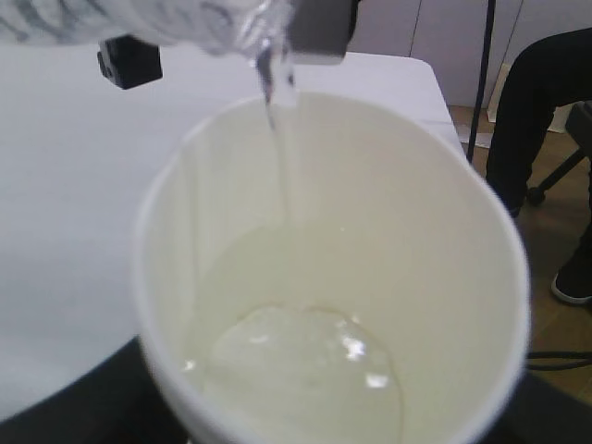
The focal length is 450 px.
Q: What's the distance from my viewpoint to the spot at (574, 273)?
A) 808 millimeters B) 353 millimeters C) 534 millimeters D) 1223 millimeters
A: D
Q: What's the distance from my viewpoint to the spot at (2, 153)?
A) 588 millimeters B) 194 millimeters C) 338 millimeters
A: C
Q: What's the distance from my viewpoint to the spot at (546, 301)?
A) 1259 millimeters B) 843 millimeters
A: A
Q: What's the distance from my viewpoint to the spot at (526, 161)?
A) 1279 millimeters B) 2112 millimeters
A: A
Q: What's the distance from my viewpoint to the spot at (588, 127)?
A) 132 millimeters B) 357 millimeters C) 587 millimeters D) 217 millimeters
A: B
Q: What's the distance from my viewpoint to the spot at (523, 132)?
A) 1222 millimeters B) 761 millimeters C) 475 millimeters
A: A
